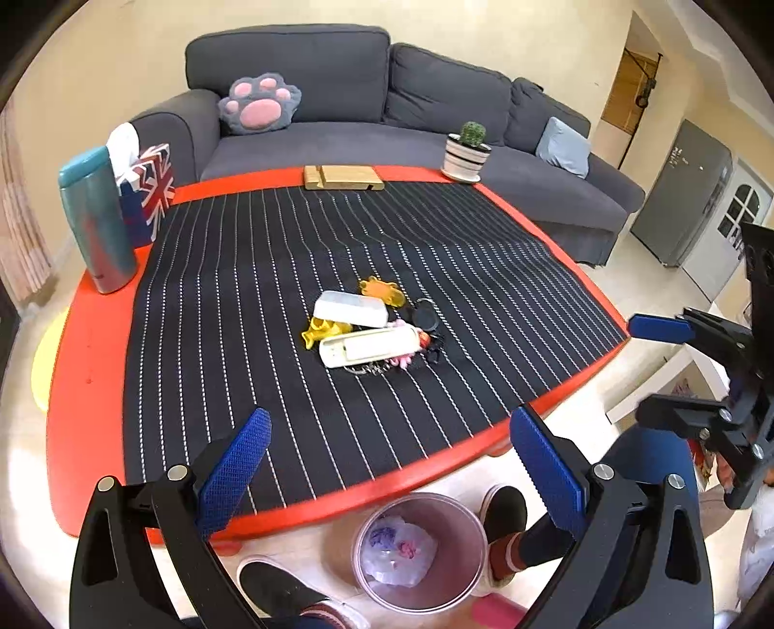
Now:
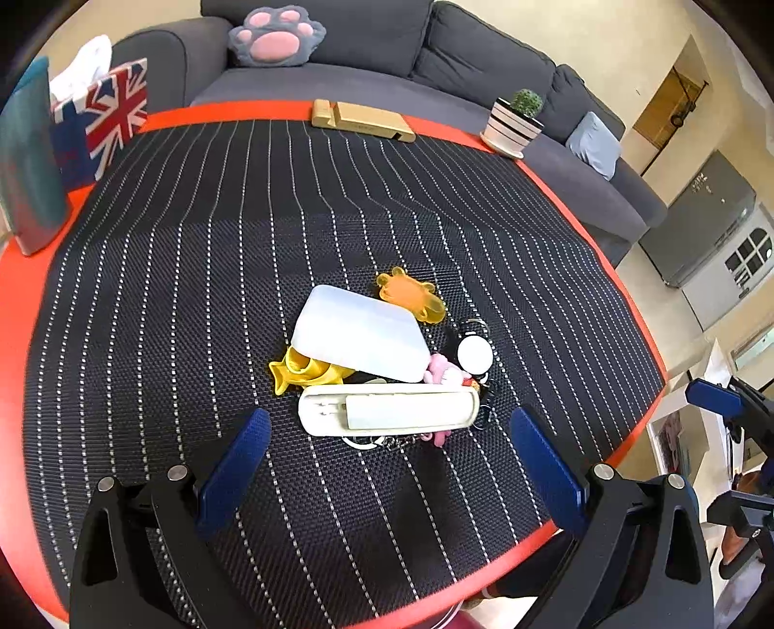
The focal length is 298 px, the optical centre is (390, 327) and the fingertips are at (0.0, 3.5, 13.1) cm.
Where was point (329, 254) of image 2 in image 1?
[330, 274]
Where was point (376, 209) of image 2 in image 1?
[357, 244]
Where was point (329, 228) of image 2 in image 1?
[328, 260]
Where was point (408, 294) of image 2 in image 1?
[379, 290]
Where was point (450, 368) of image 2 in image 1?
[406, 325]
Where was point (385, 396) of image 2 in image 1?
[365, 337]
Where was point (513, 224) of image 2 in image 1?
[465, 237]
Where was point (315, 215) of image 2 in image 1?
[318, 252]
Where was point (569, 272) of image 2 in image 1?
[515, 264]
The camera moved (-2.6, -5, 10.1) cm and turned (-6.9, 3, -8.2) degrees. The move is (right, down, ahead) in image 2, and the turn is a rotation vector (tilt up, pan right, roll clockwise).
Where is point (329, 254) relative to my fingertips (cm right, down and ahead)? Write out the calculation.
Same point in image 1: (330, 274)
Lens distortion: small
Corrected for the turn = (330, 274) rotated by (6.9, -3, 8.2) degrees = (323, 226)
Disparity in y = 226 − 254 = -28 px
Pixels from centre = 226 − 327 = -101 px
Depth = (focal length × move down − pixels from centre × move ahead) / disparity = (298 × (-5) − (-101) × 10.1) / (-28) = (-1490 − (-1020.1)) / (-28) = -469.9 / (-28) = 16.8 cm
Right of the camera ≈ -3.5 cm
Down from the camera ≈ -4.3 cm
From the fingertips = (right, down, depth) − fingertips = (-3.5, -4.3, 16.8) − (0.0, 3.5, 13.1) = (-3.5, -7.8, 3.7) cm
Would closing now pinch that exact spot? no
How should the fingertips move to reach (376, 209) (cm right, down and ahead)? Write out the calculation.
Same point in image 1: (357, 244)
Lens distortion: small
Corrected for the turn = (357, 244) rotated by (6.9, -3, 8.2) degrees = (355, 198)
Disparity in x = 355 − 376 = -21 px
Pixels from centre = 355 − 390 = -35 px
Depth = (focal length × move right − pixels from centre × move ahead) / disparity = (298 × (-2.6) − (-35) × 10.1) / (-21) = (-774.8 − (-353.5)) / (-21) = -421.3 / (-21) = 20.1 cm
Right of the camera ≈ -1.0 cm
Down from the camera ≈ -8.4 cm
From the fingertips = (right, down, depth) − fingertips = (-1.0, -8.4, 20.1) − (0.0, 3.5, 13.1) = (-1.0, -11.9, 7.0) cm
Would closing now pinch that exact spot? no
